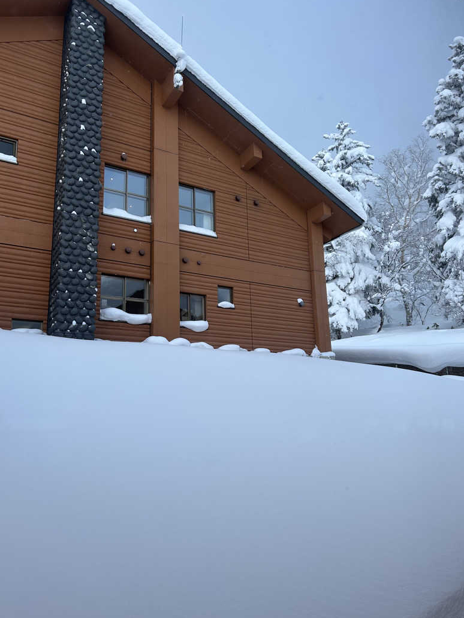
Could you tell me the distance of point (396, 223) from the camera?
27.3 meters

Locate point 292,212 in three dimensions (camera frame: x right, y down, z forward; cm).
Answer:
(181, -290, 1297)

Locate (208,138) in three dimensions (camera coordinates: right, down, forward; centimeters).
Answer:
(-65, -470, 1187)

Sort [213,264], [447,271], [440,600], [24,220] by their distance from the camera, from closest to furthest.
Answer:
1. [440,600]
2. [24,220]
3. [213,264]
4. [447,271]

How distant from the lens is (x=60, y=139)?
9.24 meters

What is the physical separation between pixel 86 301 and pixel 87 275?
0.53m

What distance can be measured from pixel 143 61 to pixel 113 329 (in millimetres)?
6746

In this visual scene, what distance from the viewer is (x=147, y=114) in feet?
36.0

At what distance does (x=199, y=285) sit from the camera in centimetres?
1084

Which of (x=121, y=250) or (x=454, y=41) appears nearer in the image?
(x=121, y=250)

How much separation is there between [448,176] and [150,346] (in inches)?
977

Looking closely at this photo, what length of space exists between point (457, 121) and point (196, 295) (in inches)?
847

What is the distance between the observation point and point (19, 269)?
8.52 meters

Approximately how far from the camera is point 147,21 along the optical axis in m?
10.1

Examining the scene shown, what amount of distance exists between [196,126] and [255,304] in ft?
16.7

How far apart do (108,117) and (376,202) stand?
22.3 meters

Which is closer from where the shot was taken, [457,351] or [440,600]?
[440,600]

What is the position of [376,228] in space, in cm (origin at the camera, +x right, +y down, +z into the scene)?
(867, -485, 2593)

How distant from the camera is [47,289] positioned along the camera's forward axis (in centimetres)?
877

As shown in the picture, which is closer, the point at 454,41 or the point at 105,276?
the point at 105,276

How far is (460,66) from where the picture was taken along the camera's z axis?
2376 centimetres

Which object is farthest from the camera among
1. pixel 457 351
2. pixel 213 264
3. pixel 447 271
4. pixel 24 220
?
pixel 447 271

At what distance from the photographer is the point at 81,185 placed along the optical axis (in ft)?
29.1
